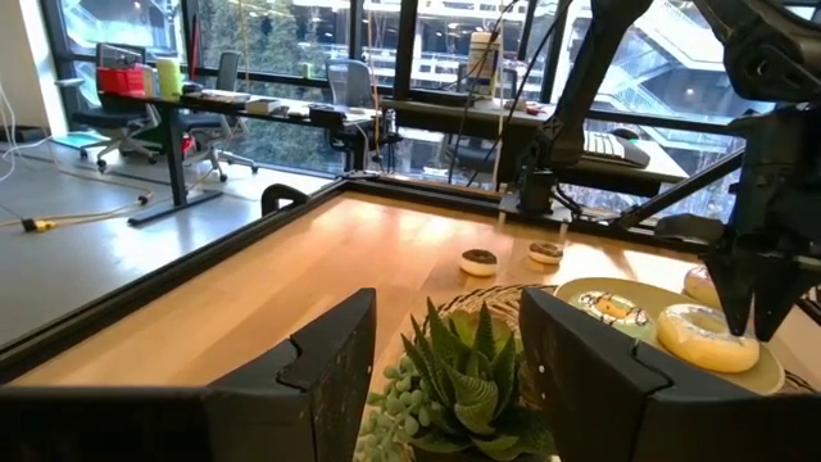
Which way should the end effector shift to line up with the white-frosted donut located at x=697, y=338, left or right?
right
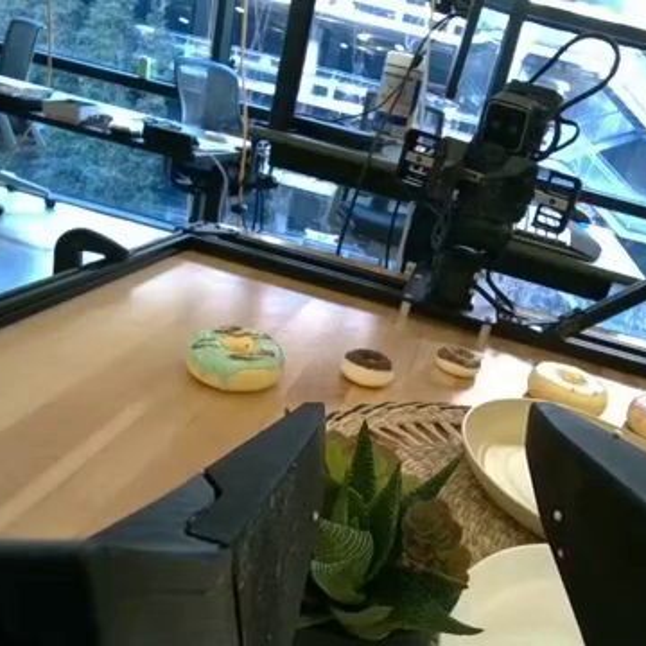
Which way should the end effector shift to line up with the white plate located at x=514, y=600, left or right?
right
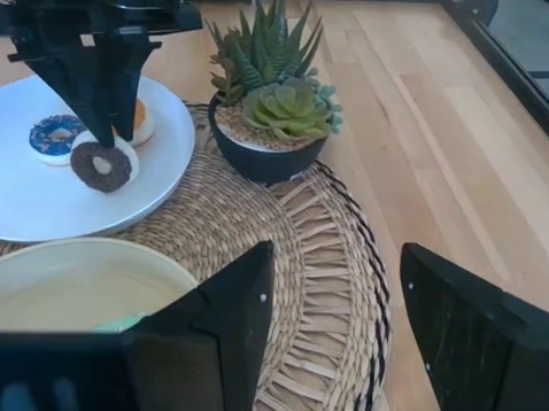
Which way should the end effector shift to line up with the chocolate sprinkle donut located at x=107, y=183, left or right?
left
